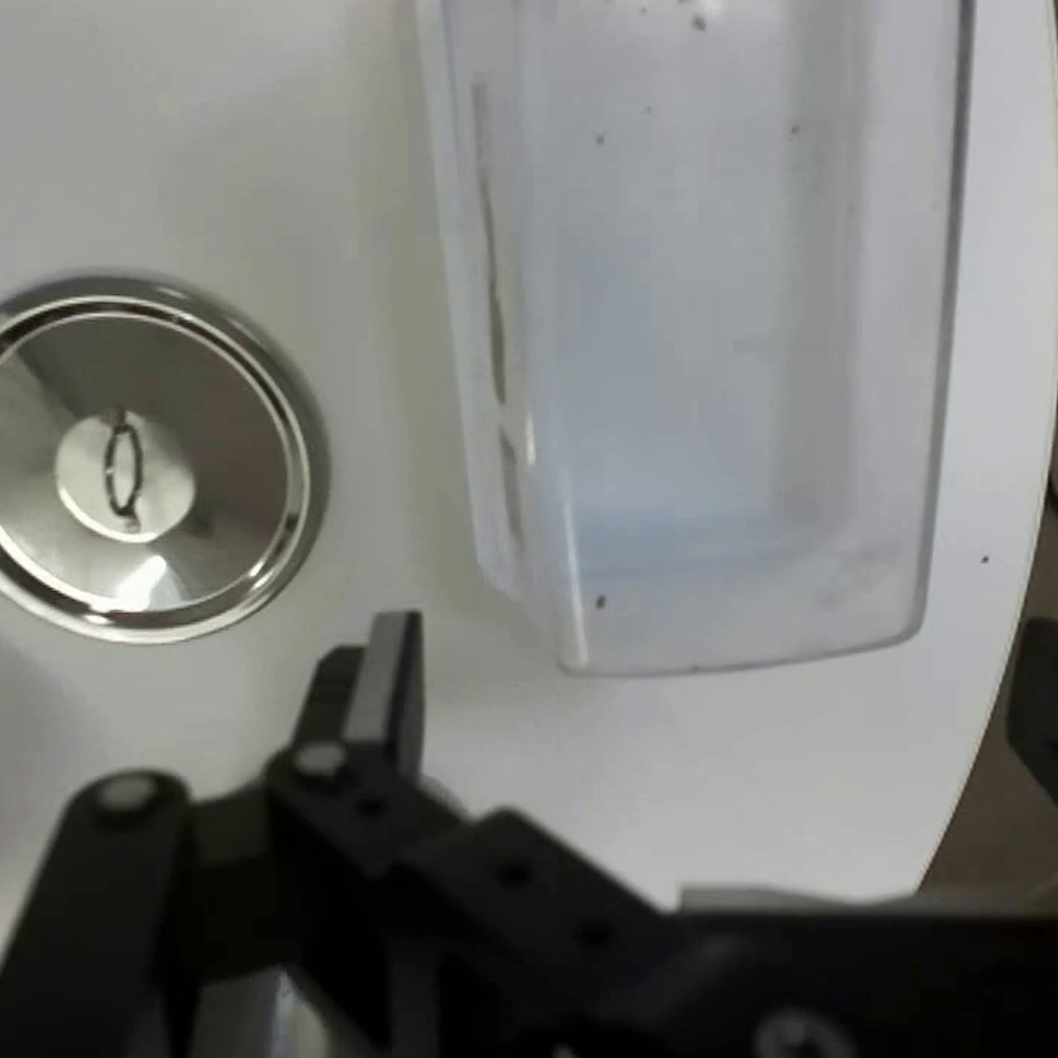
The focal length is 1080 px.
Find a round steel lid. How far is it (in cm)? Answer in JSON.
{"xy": [121, 435], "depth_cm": 27.3}
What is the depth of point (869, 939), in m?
0.093
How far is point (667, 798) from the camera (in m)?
0.329
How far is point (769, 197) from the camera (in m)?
0.257
